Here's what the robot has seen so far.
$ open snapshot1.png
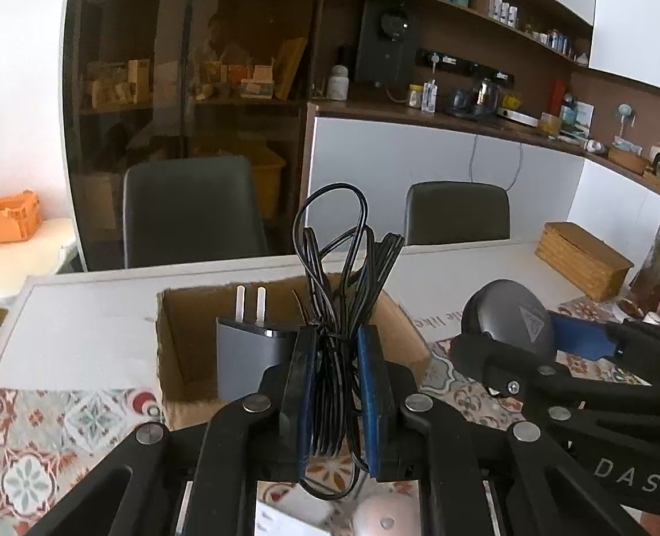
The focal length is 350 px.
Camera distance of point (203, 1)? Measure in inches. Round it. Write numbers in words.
thirty-two inches
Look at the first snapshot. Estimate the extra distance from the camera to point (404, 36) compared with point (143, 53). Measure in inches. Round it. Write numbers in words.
seventeen inches
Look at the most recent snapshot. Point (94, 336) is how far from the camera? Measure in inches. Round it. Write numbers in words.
eighteen inches
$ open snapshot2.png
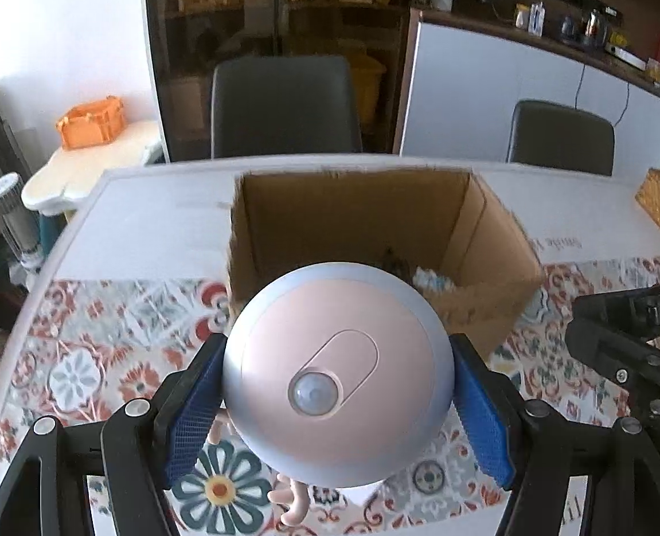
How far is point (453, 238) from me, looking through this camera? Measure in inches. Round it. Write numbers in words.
fifteen inches
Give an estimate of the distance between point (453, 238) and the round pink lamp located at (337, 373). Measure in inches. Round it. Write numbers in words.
thirteen inches
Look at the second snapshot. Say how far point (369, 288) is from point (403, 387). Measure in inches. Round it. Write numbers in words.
one inch
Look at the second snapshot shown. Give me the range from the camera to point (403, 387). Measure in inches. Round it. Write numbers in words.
three inches
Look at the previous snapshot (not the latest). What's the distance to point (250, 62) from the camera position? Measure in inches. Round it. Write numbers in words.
forty inches
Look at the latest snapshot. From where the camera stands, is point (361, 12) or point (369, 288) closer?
point (369, 288)
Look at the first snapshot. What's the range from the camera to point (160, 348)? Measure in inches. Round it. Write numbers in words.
eleven inches
